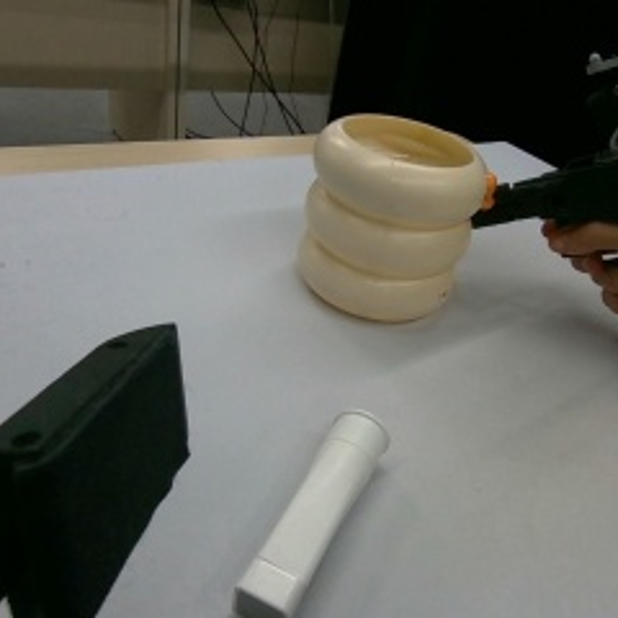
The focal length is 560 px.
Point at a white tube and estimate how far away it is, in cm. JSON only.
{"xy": [271, 585], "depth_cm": 18.0}
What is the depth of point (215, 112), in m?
2.44
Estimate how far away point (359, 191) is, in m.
0.29
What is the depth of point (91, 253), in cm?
33.7
